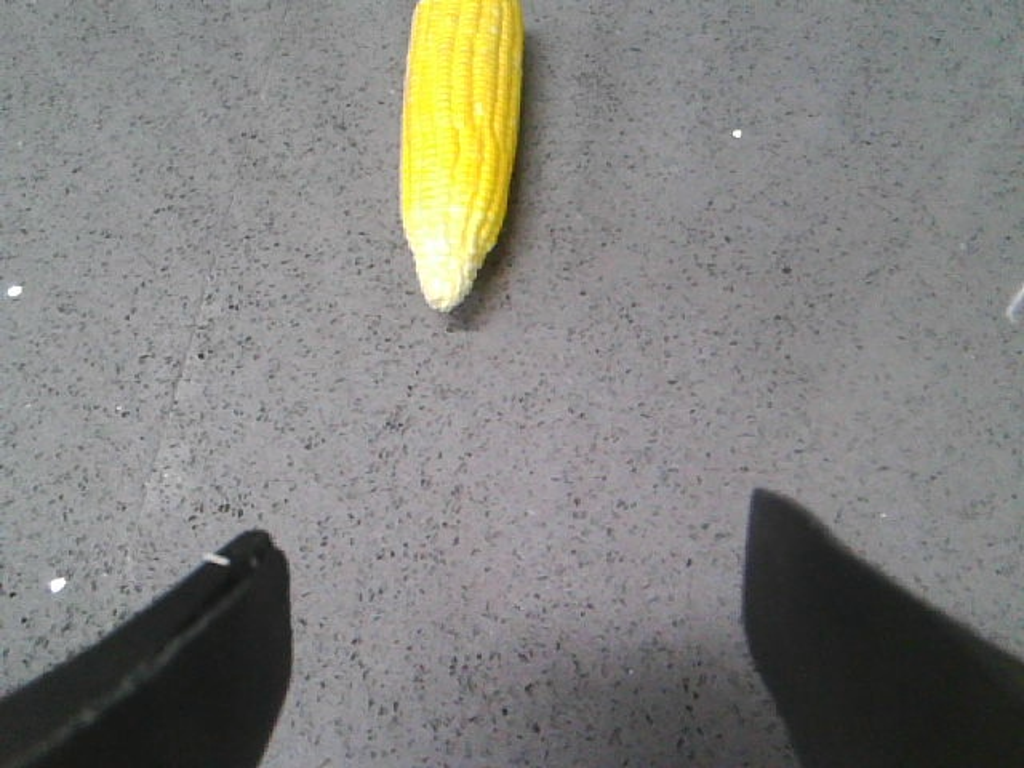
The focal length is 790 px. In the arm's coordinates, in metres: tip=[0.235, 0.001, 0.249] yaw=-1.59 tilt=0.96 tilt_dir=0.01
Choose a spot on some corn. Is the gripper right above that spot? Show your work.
Corn: pixel (464, 71)
Going straight down, the gripper lands at: (551, 745)
Gap right in the image ≈ -0.025 m
Gap up in the image ≈ 0.245 m
Image right, in the arm's axes = (cos(yaw), sin(yaw)) = (cos(-1.59), sin(-1.59)) = (-0.019, -1.000)
Image up, in the arm's axes = (-sin(yaw), cos(yaw)) = (1.000, -0.019)
Move = gap right × image right + gap up × image up = -0.025 × (-0.019, -1.000) + 0.245 × (1.000, -0.019) = (0.245, 0.020) m
Target = tip + move = (0.235, 0.001) + (0.245, 0.020) = (0.480, 0.021) m
Length of the move = √(0.245² + 0.020²) = 0.246 m
Lined up (within 0.02 m)? 0.246 ≥ 0.02, so no
